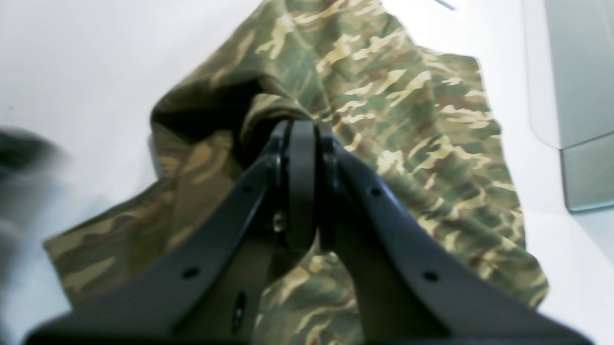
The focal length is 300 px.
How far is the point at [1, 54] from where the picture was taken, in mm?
The estimated depth of the point at [1, 54] from the camera is 234 mm.
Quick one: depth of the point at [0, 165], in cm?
The distance from the camera to the point at [0, 165] is 21.6 cm.
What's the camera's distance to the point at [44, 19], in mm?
From the viewpoint of this photo, the point at [44, 19] is 252 mm away.
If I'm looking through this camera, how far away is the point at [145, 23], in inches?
The range from the camera to the point at [145, 23] is 11.2 in.
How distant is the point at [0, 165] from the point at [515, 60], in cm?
The segment joining the point at [515, 60] and the point at [0, 165] has a length of 68.2 cm.
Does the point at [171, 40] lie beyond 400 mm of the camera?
no
